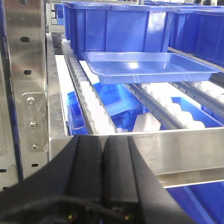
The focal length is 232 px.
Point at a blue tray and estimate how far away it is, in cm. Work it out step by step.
Location: (148, 67)
Edges: (89, 68), (215, 68)
Size in pixels = 215 - 89 = 126 px
True size ~ 32.3 cm
Depth = focal length * true size / size in pixels = 232 * 32.3 / 126 = 59.5 cm
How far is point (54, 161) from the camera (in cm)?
8.7
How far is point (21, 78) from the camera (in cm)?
33.1
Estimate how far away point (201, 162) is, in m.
0.340
